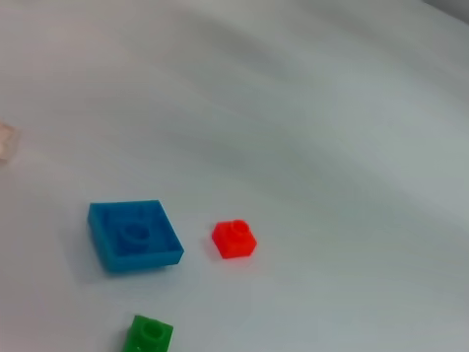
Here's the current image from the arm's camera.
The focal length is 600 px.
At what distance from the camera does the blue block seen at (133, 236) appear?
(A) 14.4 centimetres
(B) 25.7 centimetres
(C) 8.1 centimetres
(B)
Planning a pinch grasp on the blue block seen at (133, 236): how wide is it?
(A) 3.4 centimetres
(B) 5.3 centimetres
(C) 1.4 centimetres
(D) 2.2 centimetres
(A)
